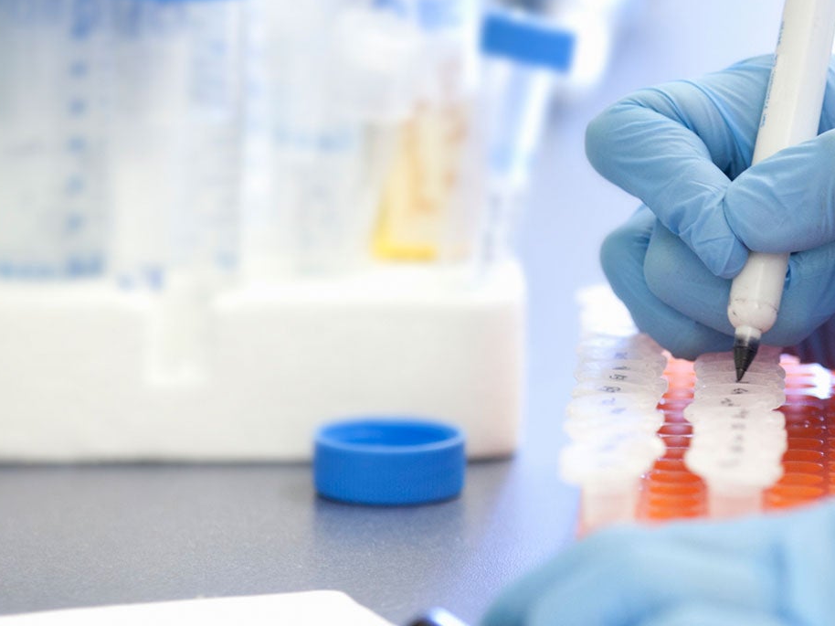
What would a ruler say the blue cap lid lying flat near (389, 461) is, lengthwise? -> 1.5in.
Between the stack of tube strips near (719, 432) and the blue cap lid lying flat near (389, 461), how far is it? -> 5.5in.
